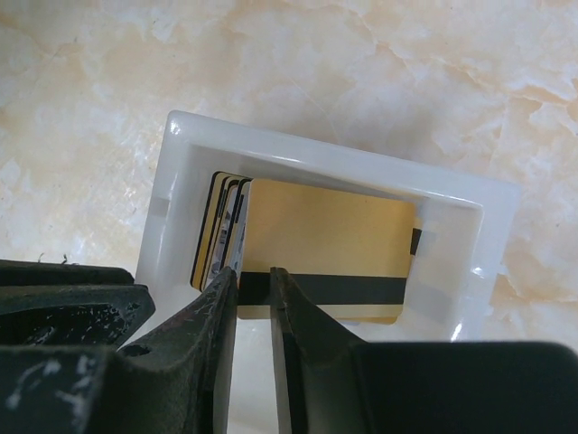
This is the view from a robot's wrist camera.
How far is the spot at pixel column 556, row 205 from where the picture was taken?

199 millimeters.

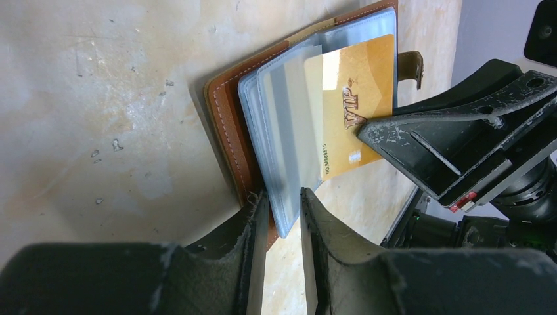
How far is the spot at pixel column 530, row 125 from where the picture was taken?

178 millimeters.

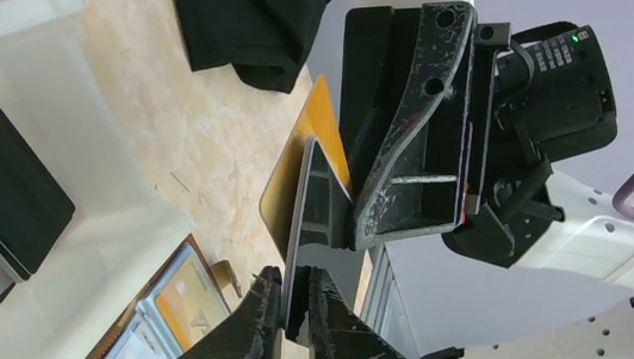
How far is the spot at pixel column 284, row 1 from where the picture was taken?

495 millimeters.

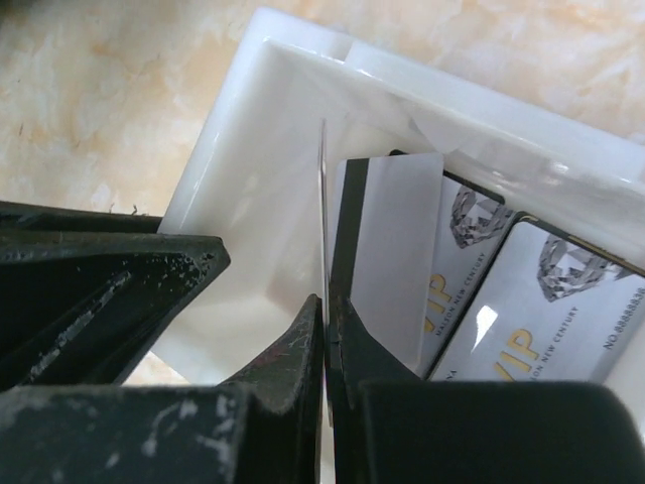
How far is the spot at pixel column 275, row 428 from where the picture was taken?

43 millimeters.

